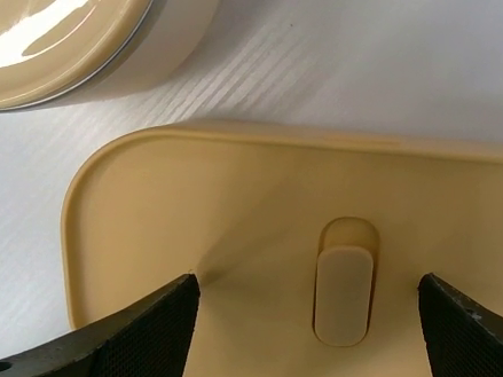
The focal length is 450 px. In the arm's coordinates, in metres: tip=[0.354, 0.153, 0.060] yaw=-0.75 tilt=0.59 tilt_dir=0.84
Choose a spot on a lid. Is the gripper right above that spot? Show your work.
Lid: at (309, 237)
Where the gripper would land: (304, 282)
Gap right in the image: about 0.001 m
Gap up in the image: about 0.016 m
Image right, in the arm's axes = (cos(yaw), sin(yaw)) = (cos(-0.75), sin(-0.75)) = (0.732, -0.682)
Image up, in the arm's axes = (-sin(yaw), cos(yaw)) = (0.682, 0.732)
Move = gap right * image right + gap up * image up = 0.001 * (0.732, -0.682) + 0.016 * (0.682, 0.732) = (0.012, 0.011) m
New position = tip + move = (0.354, 0.153) + (0.012, 0.011) = (0.366, 0.164) m
Length of the move = sqrt(0.012^2 + 0.011^2) = 0.016 m
Lined up (within 0.02 m)? 0.016 < 0.02, so yes
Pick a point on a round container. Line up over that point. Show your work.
Round container: at (60, 23)
Where the gripper would land: (304, 282)
Gap right in the image: about -0.058 m
Gap up in the image: about 0.076 m
Image right, in the arm's axes = (cos(yaw), sin(yaw)) = (cos(-0.75), sin(-0.75)) = (0.732, -0.682)
Image up, in the arm's axes = (-sin(yaw), cos(yaw)) = (0.682, 0.732)
Move = gap right * image right + gap up * image up = -0.058 * (0.732, -0.682) + 0.076 * (0.682, 0.732) = (0.009, 0.095) m
New position = tip + move = (0.354, 0.153) + (0.009, 0.095) = (0.363, 0.248) m
Length of the move = sqrt(0.009^2 + 0.095^2) = 0.095 m
Lined up already (within 0.02 m)? 0.095 >= 0.02, so no
